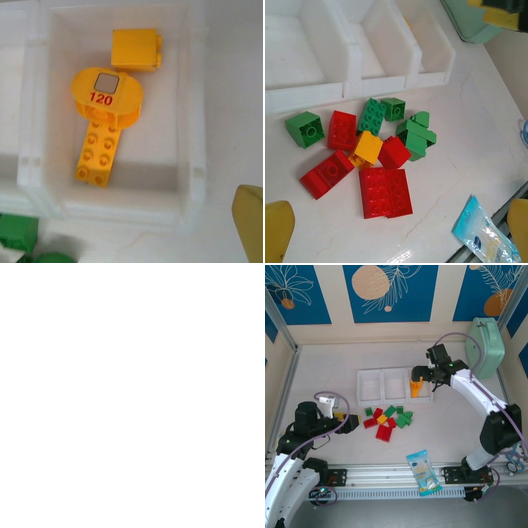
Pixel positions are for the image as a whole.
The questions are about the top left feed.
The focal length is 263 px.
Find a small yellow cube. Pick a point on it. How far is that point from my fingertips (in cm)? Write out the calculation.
Where the fingertips would meet: pixel (104, 196), depth ~ 9.4 cm
Small yellow cube: pixel (135, 49), depth ~ 22.5 cm
Forward = object depth - fingertip depth = 22.5 - 9.4 = 13.1 cm
Right of the fingertips ~ 2.9 cm
Down from the fingertips ~ -8.0 cm
Total distance = sqrt(forward**2 + right**2 + down**2) = sqrt(13.1**2 + 2.9**2 + (-8.0)**2) = 15.6 cm
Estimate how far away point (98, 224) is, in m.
0.254
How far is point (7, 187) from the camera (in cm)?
24.0
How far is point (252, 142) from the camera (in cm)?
23.2
